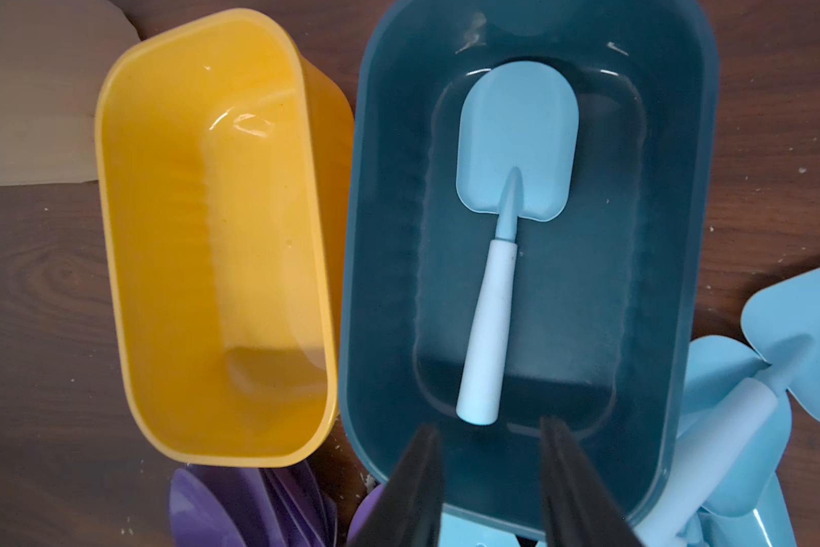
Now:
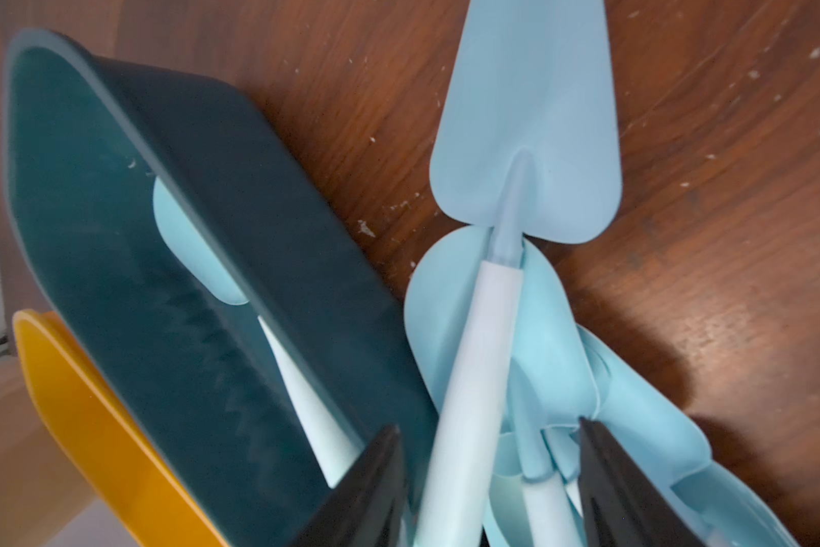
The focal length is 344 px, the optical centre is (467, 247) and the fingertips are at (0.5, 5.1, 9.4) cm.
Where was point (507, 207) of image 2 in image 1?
[790, 366]
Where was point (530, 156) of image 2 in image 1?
[812, 343]
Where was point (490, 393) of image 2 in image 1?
[724, 469]
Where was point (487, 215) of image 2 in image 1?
[765, 352]
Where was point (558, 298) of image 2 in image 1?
[781, 439]
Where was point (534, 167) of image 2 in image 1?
[809, 350]
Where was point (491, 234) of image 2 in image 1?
[766, 367]
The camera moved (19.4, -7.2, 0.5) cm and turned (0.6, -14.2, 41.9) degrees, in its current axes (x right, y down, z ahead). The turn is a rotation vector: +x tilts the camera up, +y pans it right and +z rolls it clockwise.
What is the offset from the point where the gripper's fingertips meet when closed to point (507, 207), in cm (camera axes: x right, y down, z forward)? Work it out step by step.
Same point in image 1: (790, 366)
Lens distortion: small
Corrected for the turn = (790, 366) rotated by (-0.6, 14.2, -41.9) degrees = (998, 40)
Disparity in x = 998 - 507 = 491 px
Pixels from centre = 998 - 467 = 531 px
Depth = (focal length * move right - pixels from centre * move ahead) / disparity = (344 * 19.4 - 531 * 0.5) / 491 = (6673.6 - 265.5) / 491 = 6408.1 / 491 = 13.1 cm
Right of the camera = (x - centre x) * depth / focal length = (507 - 467) * 13.1 / 344 = 1.5 cm
Down from the camera = (y - centre y) * depth / focal length = (207 - 247) * 13.1 / 344 = -1.5 cm
Offset = (right, down, depth) - fingertips = (1.5, -1.5, 13.1) - (0.5, 5.1, 9.4) = (1.0, -6.6, 3.7) cm
Would closing now pinch that exact spot? no
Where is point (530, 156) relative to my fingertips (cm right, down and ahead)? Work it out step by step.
Same point in image 1: (812, 343)
Lens distortion: small
Corrected for the turn = (812, 343) rotated by (-0.6, 14.2, -41.9) degrees = (1005, -6)
Disparity in x = 1005 - 530 = 475 px
Pixels from centre = 1005 - 467 = 538 px
Depth = (focal length * move right - pixels from centre * move ahead) / disparity = (344 * 19.4 - 538 * 0.5) / 475 = (6673.6 - 269) / 475 = 6404.6 / 475 = 13.5 cm
Right of the camera ≈ 2.5 cm
Down from the camera ≈ -3.3 cm
Offset = (right, down, depth) - fingertips = (2.5, -3.3, 13.5) - (0.5, 5.1, 9.4) = (2.0, -8.4, 4.1) cm
Would closing now pinch that exact spot? no
